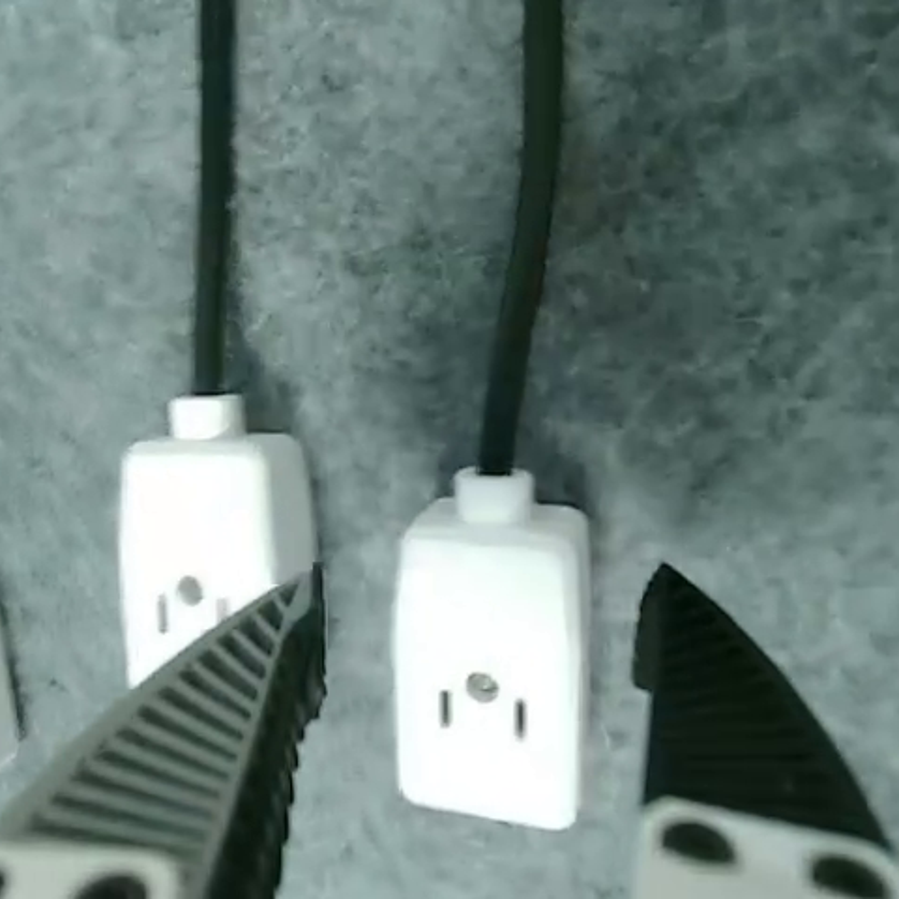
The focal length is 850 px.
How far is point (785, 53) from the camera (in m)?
0.112
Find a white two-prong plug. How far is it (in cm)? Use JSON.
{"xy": [489, 617], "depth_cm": 12.6}
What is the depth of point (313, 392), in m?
0.148
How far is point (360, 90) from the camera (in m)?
0.131
